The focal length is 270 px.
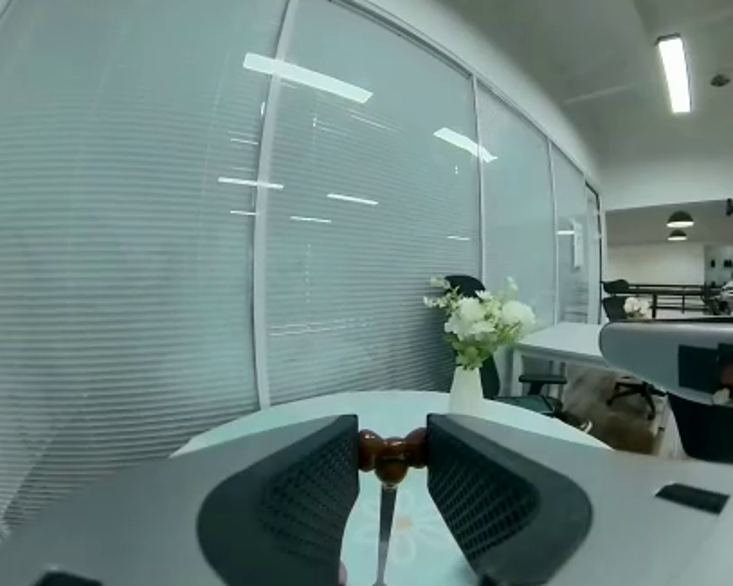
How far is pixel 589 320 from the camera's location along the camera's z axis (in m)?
2.645

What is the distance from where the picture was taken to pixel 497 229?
4.657 feet

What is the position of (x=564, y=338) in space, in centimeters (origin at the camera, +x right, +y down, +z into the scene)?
(129.2, 31.1, 150.3)

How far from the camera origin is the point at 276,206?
0.804 m

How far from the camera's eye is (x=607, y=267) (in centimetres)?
327.0

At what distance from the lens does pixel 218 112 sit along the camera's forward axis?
69.0 centimetres

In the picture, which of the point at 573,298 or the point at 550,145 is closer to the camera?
the point at 550,145

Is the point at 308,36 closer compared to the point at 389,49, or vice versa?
the point at 308,36

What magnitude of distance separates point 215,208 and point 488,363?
126.3 centimetres

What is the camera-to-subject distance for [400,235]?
105.2 centimetres

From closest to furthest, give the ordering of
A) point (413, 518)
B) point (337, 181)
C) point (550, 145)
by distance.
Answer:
point (413, 518), point (337, 181), point (550, 145)

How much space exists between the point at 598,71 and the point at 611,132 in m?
1.298

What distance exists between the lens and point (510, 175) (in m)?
1.502

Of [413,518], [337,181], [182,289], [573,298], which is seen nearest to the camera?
[413,518]

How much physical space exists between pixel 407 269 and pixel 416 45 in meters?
1.155

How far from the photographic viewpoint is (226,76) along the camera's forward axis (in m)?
0.681

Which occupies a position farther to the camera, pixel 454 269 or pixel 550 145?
pixel 550 145

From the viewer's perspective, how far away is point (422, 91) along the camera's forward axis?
108.4cm

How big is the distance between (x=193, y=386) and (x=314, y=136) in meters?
0.869

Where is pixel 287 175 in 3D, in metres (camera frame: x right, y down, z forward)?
(-0.257, -0.368, 0.813)

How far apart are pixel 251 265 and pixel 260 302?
0.109 m

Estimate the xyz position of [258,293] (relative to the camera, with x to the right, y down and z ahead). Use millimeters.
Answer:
(-321, 1, 792)

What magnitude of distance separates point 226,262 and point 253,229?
123 mm
